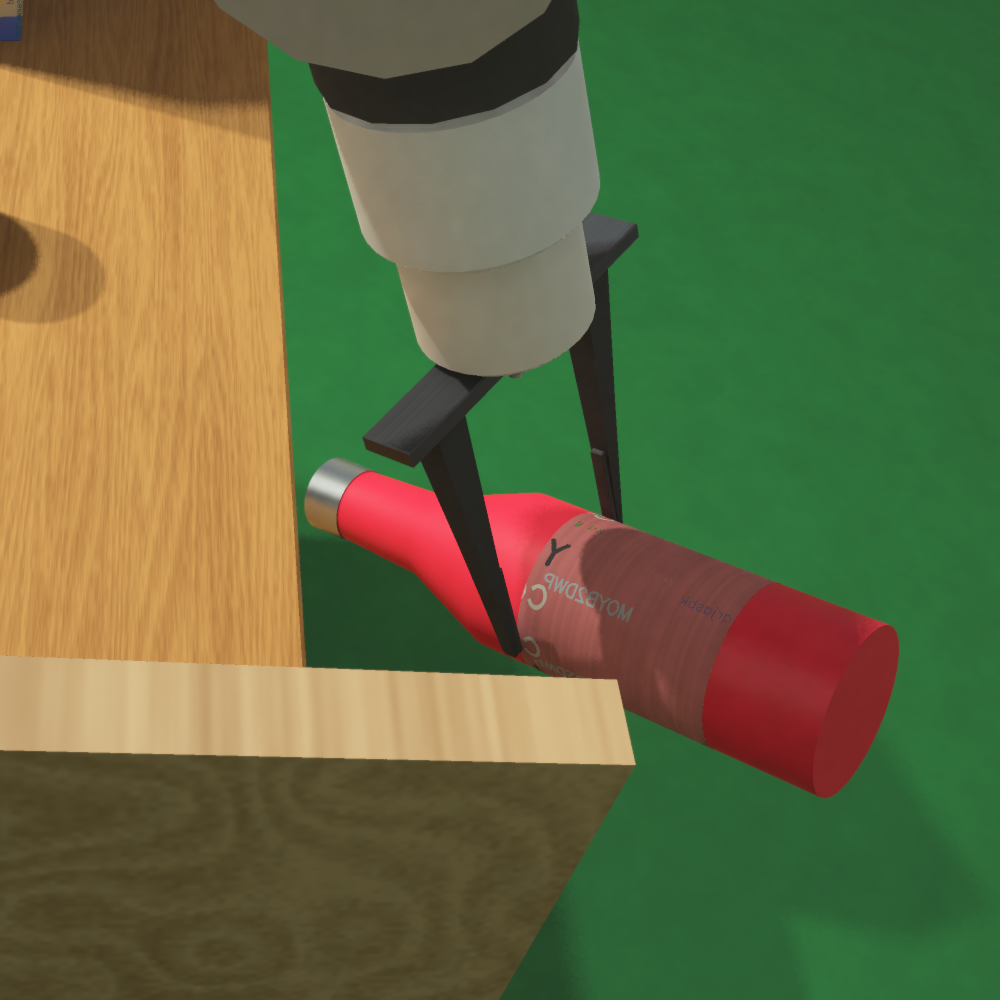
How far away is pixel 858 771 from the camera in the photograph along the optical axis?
4.913ft

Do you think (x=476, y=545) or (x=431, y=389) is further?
(x=476, y=545)

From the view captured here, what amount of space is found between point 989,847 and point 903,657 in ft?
0.72

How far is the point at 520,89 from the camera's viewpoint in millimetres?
393

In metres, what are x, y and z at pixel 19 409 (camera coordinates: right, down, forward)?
(-0.207, -0.039, 0.673)

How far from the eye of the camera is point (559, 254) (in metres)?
0.44

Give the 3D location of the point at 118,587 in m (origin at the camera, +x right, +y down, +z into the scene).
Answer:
(-0.152, 0.035, 0.624)

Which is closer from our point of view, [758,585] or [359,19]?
[359,19]

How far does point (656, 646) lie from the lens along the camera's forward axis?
512 millimetres

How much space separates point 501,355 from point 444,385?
22mm

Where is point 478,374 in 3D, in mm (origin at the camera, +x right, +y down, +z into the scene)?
(-6, -37, 461)

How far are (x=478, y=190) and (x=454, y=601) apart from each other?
7.71 inches

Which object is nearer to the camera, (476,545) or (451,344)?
(451,344)

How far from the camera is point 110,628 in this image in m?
0.61

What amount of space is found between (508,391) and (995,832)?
68.1cm

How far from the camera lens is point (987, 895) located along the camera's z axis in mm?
1439

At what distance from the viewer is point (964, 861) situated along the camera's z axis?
1.46m

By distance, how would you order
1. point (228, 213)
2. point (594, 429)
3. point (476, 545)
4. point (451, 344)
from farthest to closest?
point (228, 213) > point (594, 429) > point (476, 545) > point (451, 344)

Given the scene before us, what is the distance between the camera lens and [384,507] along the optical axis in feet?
1.95

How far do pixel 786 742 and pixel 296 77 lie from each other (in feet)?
5.58

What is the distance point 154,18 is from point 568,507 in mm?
488

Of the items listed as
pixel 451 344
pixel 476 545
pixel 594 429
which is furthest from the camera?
pixel 594 429

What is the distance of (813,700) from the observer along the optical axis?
0.48 meters
